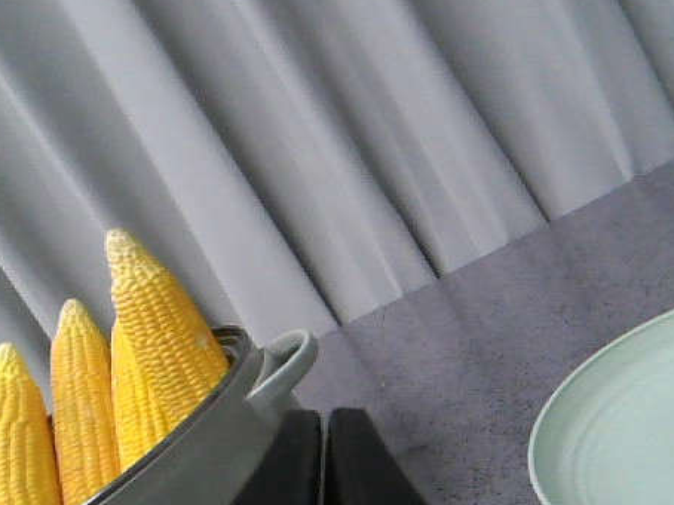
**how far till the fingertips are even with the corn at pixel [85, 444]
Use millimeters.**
303 millimeters along the approach axis.

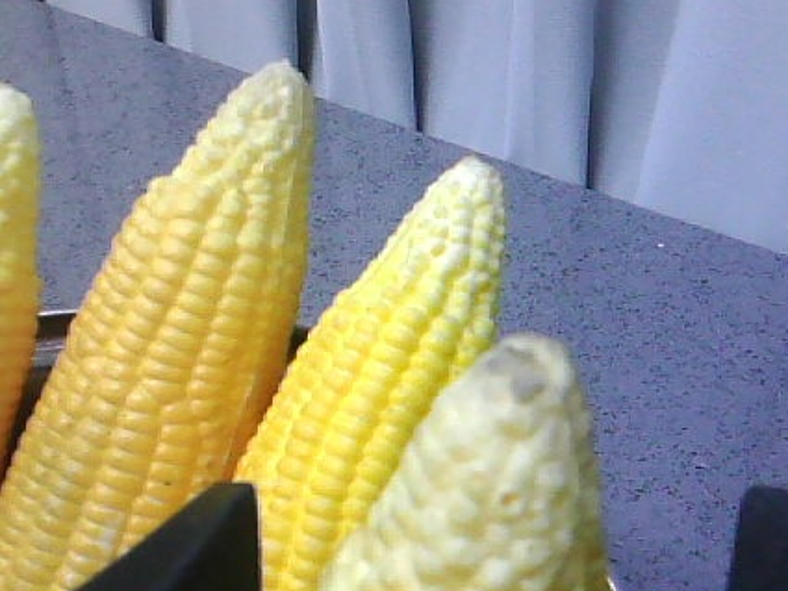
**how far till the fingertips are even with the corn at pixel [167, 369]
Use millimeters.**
63 millimeters along the approach axis.

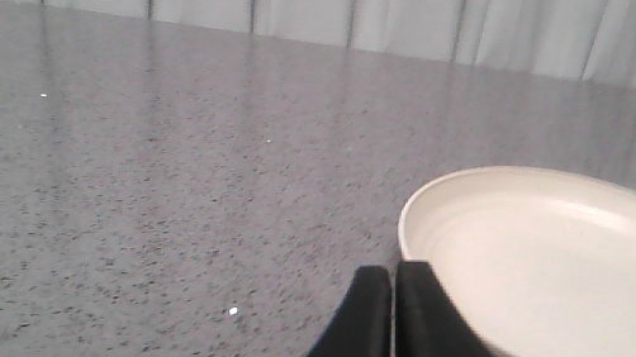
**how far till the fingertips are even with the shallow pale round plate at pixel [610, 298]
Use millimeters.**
176 millimeters along the approach axis.

